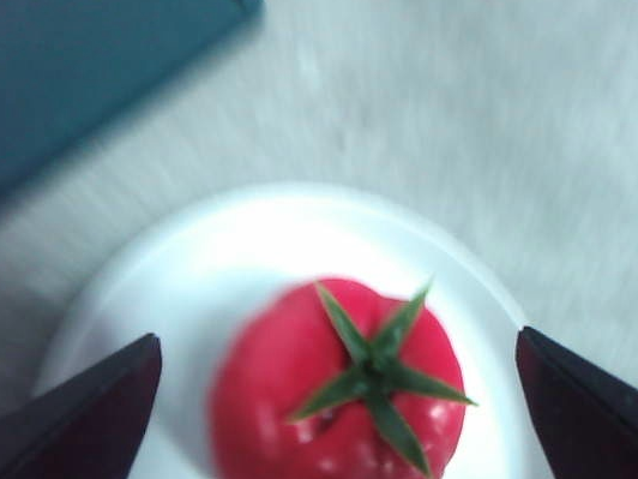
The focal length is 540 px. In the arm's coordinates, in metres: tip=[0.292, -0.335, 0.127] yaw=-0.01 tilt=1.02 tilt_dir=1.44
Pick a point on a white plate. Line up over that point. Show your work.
White plate: pixel (186, 282)
Going straight down, the gripper lands at: (323, 392)
Gap right in the picture ≈ -0.048 m
Gap up in the picture ≈ 0.059 m
Picture right, in the arm's axes = (cos(yaw), sin(yaw)) = (cos(-0.01), sin(-0.01)) = (1.000, -0.010)
Picture up, in the arm's axes = (-sin(yaw), cos(yaw)) = (0.010, 1.000)
Move = gap right × picture right + gap up × picture up = -0.048 × (1.000, -0.010) + 0.059 × (0.010, 1.000) = (-0.047, 0.059) m
Goal = tip + move = (0.292, -0.335) + (-0.047, 0.059) = (0.245, -0.276) m
Distance to move = √((-0.047)² + 0.059²) = 0.075 m
Already lined up (within 0.02 m)? 0.075 ≥ 0.02, so no
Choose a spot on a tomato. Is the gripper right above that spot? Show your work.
Tomato: pixel (296, 438)
Going straight down, the gripper lands at: (323, 392)
Gap right in the picture ≈ -0.006 m
Gap up in the picture ≈ -0.010 m
Picture right, in the arm's axes = (cos(yaw), sin(yaw)) = (cos(-0.01), sin(-0.01)) = (1.000, -0.010)
Picture up, in the arm's axes = (-sin(yaw), cos(yaw)) = (0.010, 1.000)
Move = gap right × picture right + gap up × picture up = -0.006 × (1.000, -0.010) + (-0.010) × (0.010, 1.000) = (-0.006, -0.010) m
Goal = tip + move = (0.292, -0.335) + (-0.006, -0.010) = (0.286, -0.345) m
Distance to move = √((-0.006)² + (-0.010)²) = 0.012 m
Lined up (within 0.02 m)? 0.012 < 0.02, so yes
